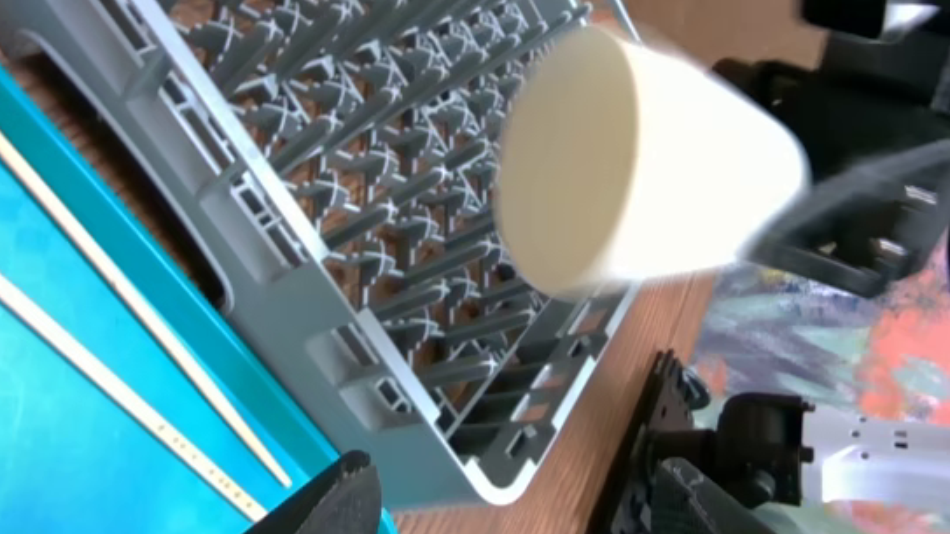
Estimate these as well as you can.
Should the end effector go left or right so it's aligned with the small white cup located at (674, 221)?

right

Up or down in the image to point at the grey dish rack located at (300, 84)?

up

How far left/right must the TCP travel to sit in line with the grey dish rack located at (300, 84)? In inches, please. Digits only. Count right as positive.

-5.6

How far does the TCP still need to travel forward to reach the level of the grey dish rack located at (300, 84)? In inches, please. Digits only.

12.6

